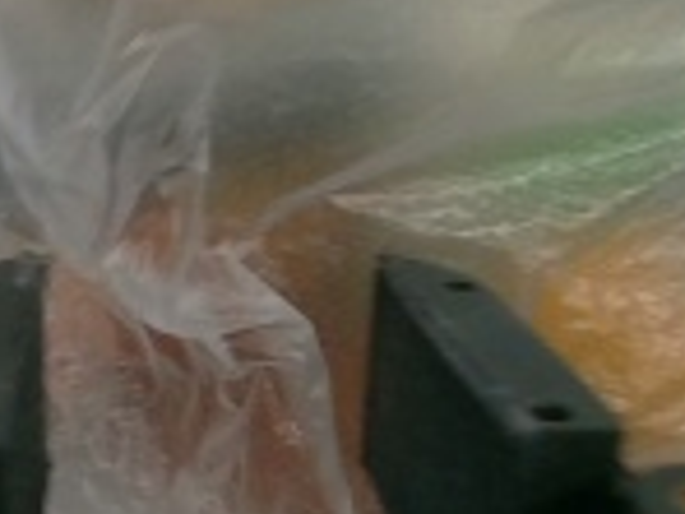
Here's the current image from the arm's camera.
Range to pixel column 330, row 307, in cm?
about 12.2 centimeters
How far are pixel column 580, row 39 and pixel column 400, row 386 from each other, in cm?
about 5.4 centimeters
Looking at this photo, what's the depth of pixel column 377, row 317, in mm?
about 102 millimeters
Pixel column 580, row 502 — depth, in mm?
about 78 millimeters
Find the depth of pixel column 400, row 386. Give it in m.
about 0.096 meters
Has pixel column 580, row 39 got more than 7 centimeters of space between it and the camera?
yes
